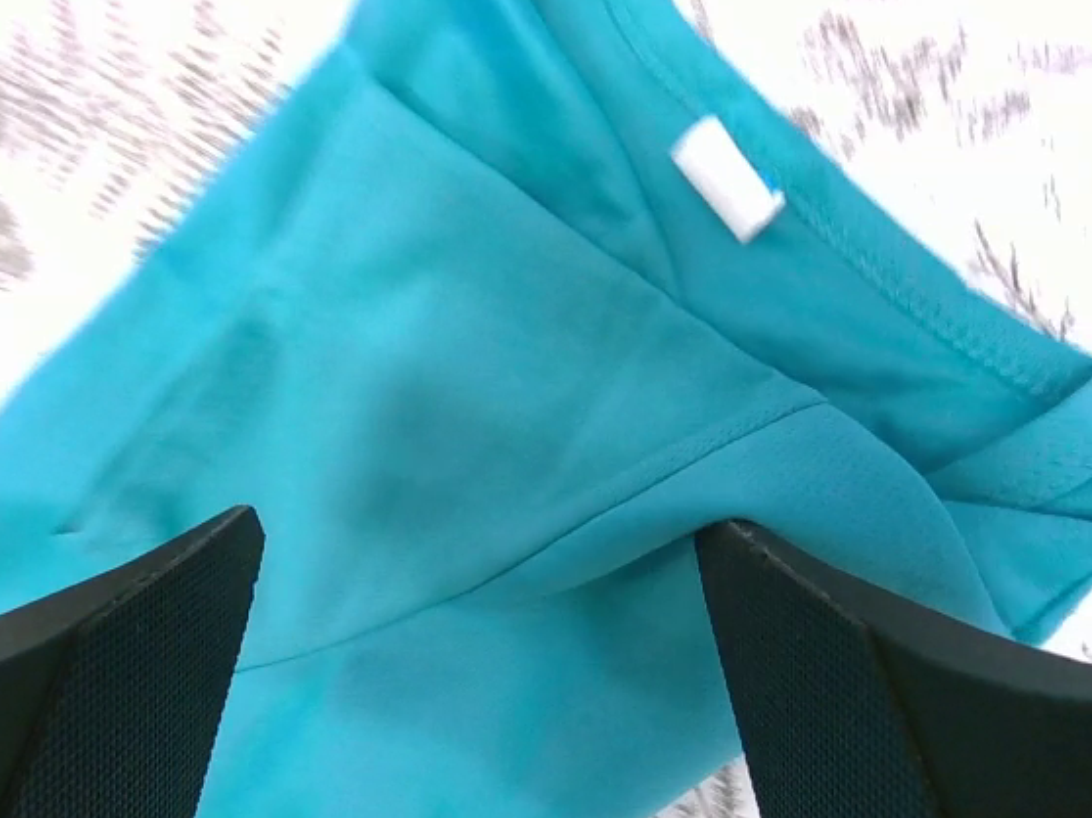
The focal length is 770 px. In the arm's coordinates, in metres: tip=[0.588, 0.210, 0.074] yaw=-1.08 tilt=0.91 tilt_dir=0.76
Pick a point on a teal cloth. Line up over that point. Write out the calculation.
Teal cloth: pixel (451, 329)
Going straight down, the gripper lands at: (528, 501)
Offset right in the image ~ -0.020 m
Offset up in the image ~ 0.041 m
Image right, in the arm's axes = (cos(yaw), sin(yaw)) = (cos(-1.08), sin(-1.08)) = (0.471, -0.882)
Image up, in the arm's axes = (-sin(yaw), cos(yaw)) = (0.882, 0.471)
Move = offset right * image right + offset up * image up = -0.020 * (0.471, -0.882) + 0.041 * (0.882, 0.471) = (0.027, 0.037) m
New position = tip + move = (0.588, 0.210) + (0.027, 0.037) = (0.615, 0.247) m
Length of the move = sqrt(0.027**2 + 0.037**2) = 0.046 m
Already lined up (within 0.02 m)? 0.046 >= 0.02, so no
